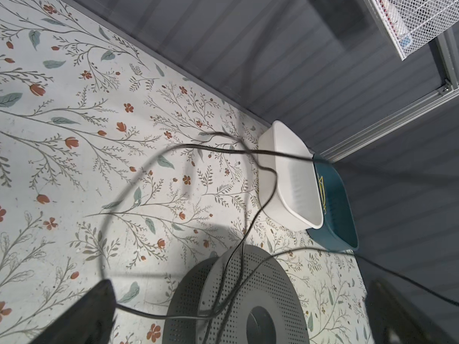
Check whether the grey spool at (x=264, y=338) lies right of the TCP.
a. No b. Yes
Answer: b
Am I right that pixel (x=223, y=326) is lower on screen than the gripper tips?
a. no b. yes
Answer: b
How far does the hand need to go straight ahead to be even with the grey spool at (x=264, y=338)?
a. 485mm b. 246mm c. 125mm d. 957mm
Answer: c
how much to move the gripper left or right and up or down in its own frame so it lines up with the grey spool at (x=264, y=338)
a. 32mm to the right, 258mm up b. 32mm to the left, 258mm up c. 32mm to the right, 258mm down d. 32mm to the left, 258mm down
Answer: c
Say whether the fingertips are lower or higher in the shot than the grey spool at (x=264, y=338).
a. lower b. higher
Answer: b
